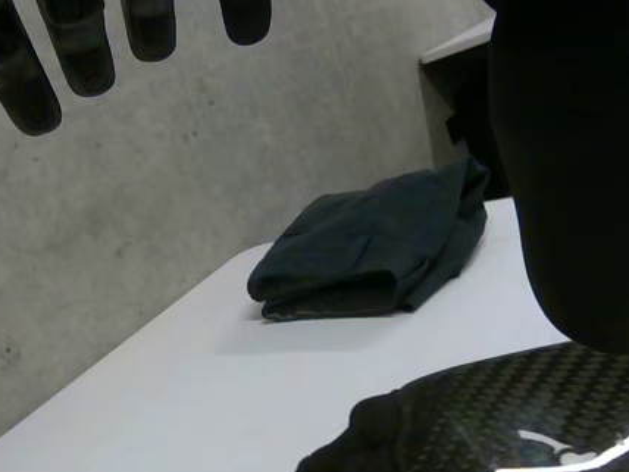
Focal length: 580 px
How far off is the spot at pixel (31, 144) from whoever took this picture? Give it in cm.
About 69.1 centimeters.
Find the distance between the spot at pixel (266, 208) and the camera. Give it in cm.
About 105.8 centimeters.
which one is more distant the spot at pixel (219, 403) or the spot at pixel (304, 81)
The spot at pixel (304, 81).
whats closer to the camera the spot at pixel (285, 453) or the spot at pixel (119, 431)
The spot at pixel (285, 453).
